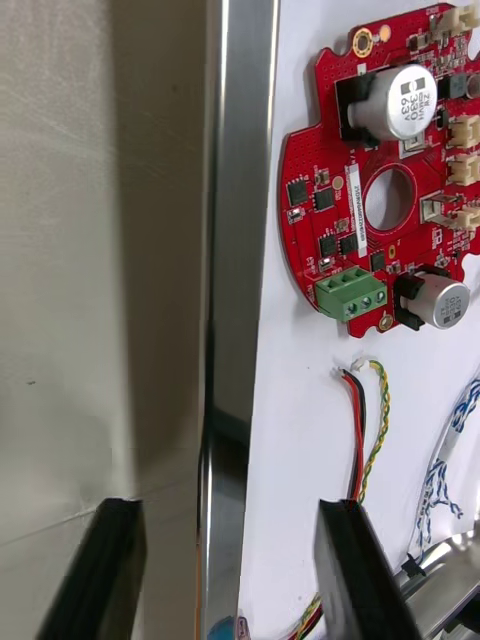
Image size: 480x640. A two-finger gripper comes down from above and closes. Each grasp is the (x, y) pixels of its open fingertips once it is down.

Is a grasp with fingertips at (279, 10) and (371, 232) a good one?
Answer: No

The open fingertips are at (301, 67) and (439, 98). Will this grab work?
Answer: Yes

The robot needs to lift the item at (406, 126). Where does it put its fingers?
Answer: [[372, 189], [377, 16]]

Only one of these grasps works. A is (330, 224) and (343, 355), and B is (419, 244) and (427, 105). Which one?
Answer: A

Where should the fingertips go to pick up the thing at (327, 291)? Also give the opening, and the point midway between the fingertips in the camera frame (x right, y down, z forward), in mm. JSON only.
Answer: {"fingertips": [[339, 244], [350, 334]], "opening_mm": 31, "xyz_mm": [35, -8, 122]}

